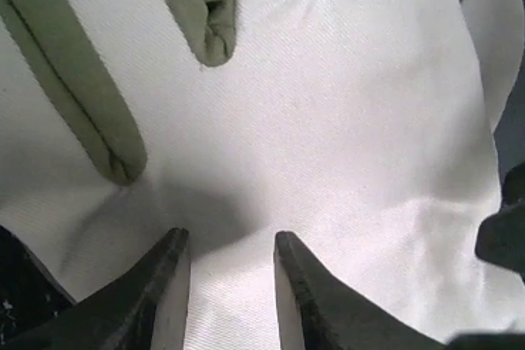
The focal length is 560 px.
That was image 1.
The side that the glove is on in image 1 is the left.
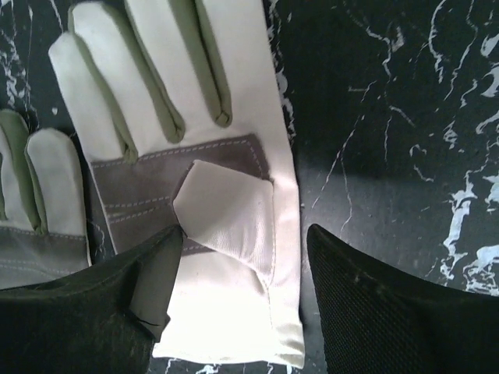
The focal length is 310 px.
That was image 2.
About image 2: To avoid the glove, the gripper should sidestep right.
